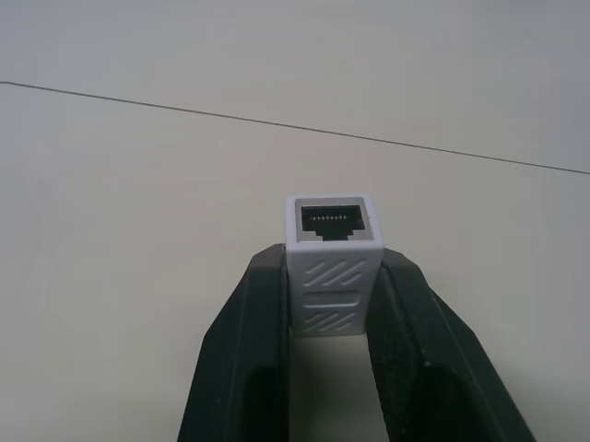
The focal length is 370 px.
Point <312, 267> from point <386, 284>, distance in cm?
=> ~1.6 cm
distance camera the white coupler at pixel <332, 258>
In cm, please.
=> ~7.8 cm
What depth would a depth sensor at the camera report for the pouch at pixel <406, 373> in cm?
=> not found
